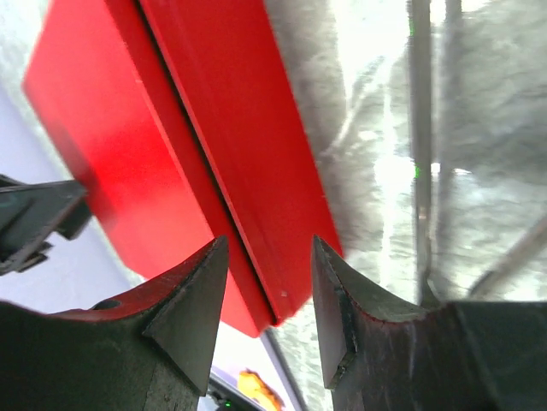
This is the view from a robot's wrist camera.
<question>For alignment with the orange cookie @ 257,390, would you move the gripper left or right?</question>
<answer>left</answer>
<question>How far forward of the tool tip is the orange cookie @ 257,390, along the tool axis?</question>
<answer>0.6 inches</answer>
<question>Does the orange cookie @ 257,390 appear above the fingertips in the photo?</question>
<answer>no</answer>
